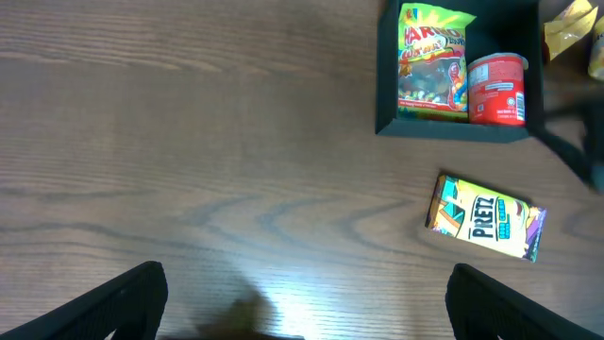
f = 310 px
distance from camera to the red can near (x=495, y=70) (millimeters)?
roughly 401 mm

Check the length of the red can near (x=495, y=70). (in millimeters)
roughly 95 mm

